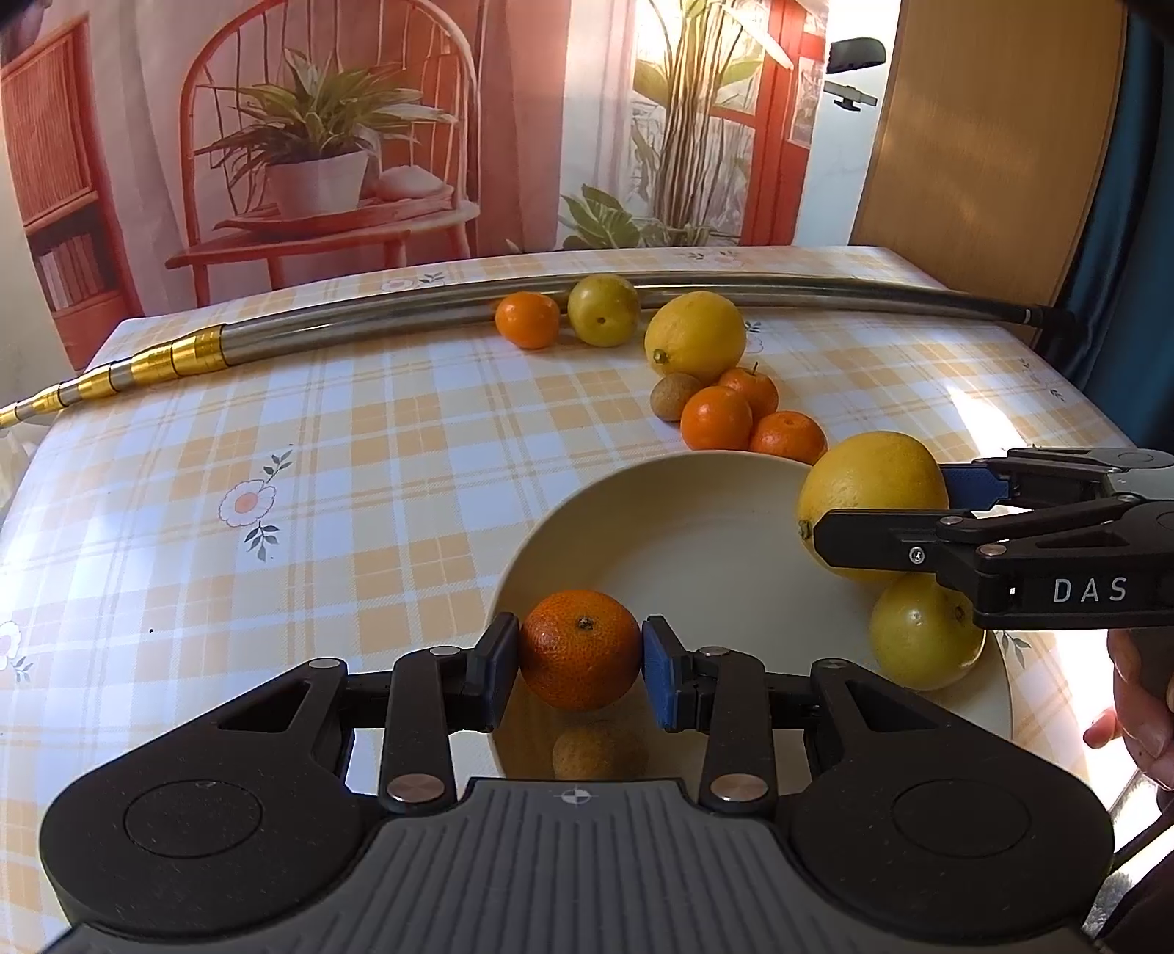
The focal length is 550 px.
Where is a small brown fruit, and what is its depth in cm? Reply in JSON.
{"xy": [670, 395], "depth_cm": 27.7}
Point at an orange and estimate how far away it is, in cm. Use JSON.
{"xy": [580, 641], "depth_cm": 13.6}
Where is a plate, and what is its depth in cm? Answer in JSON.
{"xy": [690, 538], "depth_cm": 22.5}
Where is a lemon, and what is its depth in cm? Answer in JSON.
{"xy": [695, 336], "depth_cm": 28.0}
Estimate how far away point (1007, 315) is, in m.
0.462
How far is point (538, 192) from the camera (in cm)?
68.1
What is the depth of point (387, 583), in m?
0.209
